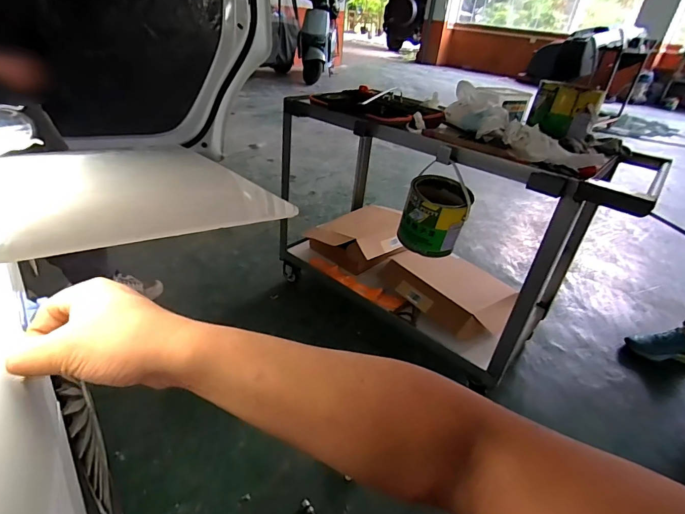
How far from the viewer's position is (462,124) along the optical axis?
1.040 metres

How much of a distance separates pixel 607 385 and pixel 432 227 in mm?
797

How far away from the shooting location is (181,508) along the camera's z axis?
0.846 metres

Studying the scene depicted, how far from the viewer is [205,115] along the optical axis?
142.4 cm

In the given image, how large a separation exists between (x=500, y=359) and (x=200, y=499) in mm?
797

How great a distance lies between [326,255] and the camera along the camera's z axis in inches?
56.65

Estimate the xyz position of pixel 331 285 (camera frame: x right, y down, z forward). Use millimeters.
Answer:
(-41, 103, 1407)

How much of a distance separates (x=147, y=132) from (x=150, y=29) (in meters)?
0.322

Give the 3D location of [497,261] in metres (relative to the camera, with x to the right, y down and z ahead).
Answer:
(0.699, 0.023, 1.749)

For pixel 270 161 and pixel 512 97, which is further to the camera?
pixel 270 161

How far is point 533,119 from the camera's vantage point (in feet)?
3.418

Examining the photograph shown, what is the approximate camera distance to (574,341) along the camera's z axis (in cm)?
136.9

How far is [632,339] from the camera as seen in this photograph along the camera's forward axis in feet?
4.312

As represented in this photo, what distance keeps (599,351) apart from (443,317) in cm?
61.7

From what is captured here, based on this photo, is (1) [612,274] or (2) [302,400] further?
(1) [612,274]

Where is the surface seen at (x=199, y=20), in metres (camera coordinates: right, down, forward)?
(-0.454, -0.753, 1.243)

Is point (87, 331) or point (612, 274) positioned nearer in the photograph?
point (87, 331)

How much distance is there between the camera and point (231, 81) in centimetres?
142.5

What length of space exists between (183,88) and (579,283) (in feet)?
5.752

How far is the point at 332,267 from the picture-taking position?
142.3 cm

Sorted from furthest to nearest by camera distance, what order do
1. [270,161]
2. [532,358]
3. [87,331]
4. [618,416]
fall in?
[270,161], [532,358], [618,416], [87,331]

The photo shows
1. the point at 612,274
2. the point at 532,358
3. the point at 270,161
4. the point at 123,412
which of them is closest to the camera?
the point at 123,412

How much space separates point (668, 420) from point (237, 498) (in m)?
1.178
